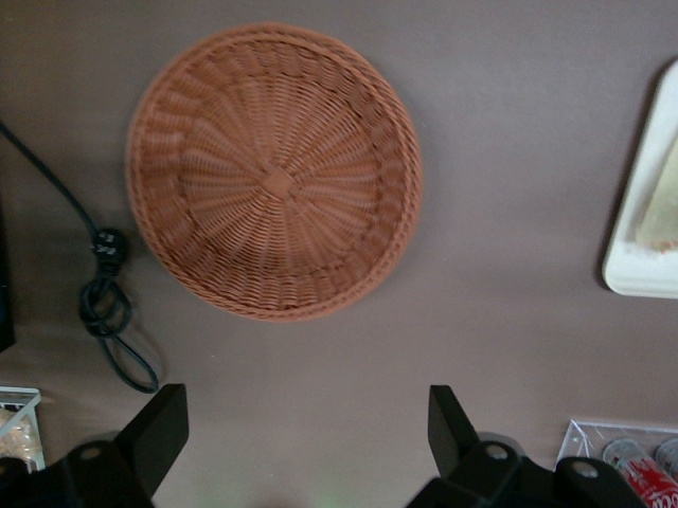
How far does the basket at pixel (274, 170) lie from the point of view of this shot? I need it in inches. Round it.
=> The basket at pixel (274, 170) appears at a camera distance of 18 in.
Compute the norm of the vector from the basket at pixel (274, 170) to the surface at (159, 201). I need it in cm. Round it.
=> Measured point to point, the basket at pixel (274, 170) and the surface at (159, 201) are 13 cm apart.
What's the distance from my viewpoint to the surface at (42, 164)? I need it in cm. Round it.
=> The depth of the surface at (42, 164) is 46 cm.
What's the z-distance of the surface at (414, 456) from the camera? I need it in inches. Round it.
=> The surface at (414, 456) is at a depth of 23 in.
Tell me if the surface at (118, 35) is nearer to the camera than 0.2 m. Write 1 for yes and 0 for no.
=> 0
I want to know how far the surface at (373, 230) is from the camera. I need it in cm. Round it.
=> Along the camera's viewing axis, the surface at (373, 230) is 46 cm out.
